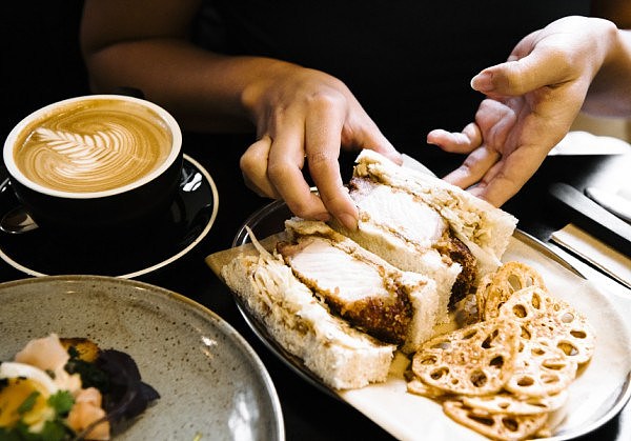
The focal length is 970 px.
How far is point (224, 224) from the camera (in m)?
0.626
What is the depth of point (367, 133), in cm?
63.6
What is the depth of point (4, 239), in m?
0.577
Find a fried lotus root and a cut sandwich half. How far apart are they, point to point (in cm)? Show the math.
Fried lotus root: pixel (469, 358), depth ≈ 51.6 cm
Cut sandwich half: pixel (426, 226), depth ≈ 57.9 cm
Gap across the image ≈ 7.2 cm
Depth gap = 57.9 − 51.6 = 6.3 cm
Total distance = √(gap across the image² + depth gap²) = √(7.2² + 6.3²) = 9.6 cm
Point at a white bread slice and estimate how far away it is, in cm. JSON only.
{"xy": [307, 322], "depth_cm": 51.4}
